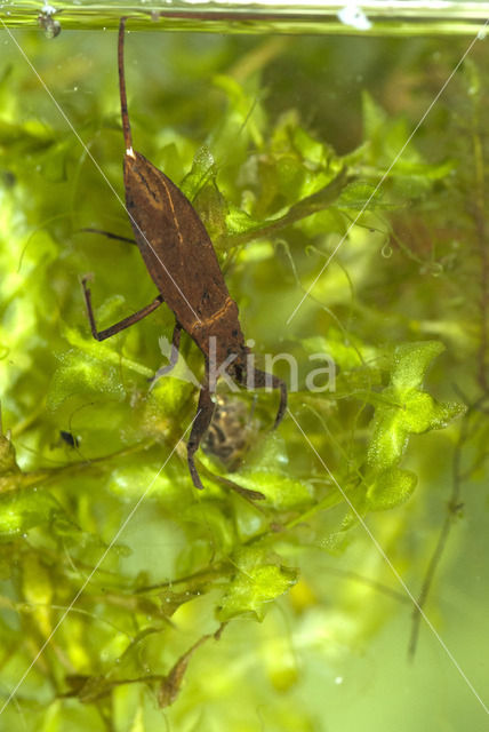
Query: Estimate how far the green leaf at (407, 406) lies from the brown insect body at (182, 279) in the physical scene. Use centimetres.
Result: Roughly 2.1 cm.
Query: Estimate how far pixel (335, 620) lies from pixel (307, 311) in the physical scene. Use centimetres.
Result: Roughly 3.2 cm.
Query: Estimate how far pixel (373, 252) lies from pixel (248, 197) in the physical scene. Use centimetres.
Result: Roughly 1.5 cm.
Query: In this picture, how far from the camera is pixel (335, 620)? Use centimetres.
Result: Roughly 8.3 cm.
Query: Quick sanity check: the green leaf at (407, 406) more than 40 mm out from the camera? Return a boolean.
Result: True
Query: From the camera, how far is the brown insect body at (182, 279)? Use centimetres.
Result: Roughly 6.1 cm.
